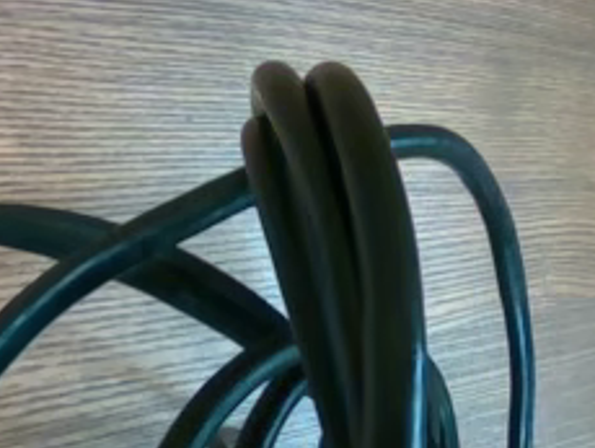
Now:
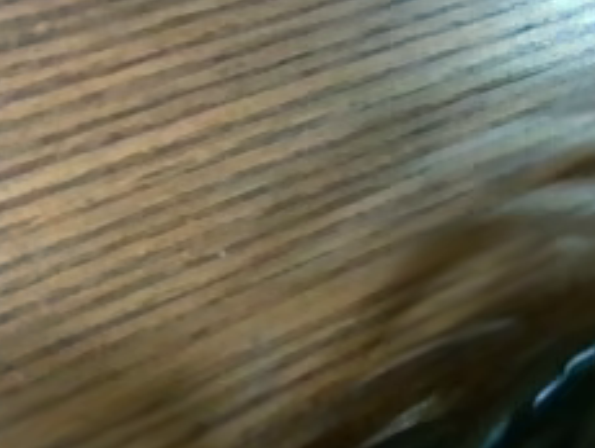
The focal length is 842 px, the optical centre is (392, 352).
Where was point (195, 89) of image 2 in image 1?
out of view
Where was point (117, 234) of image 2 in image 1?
out of view
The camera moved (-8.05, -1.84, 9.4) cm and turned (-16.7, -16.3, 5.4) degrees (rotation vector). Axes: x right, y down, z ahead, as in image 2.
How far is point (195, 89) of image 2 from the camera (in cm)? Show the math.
Match in image 1: out of view, so can't triangulate
Depth by eye: about 9.4 cm
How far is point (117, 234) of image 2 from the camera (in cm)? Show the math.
Match in image 1: out of view, so can't triangulate
Depth by eye: about 9.5 cm
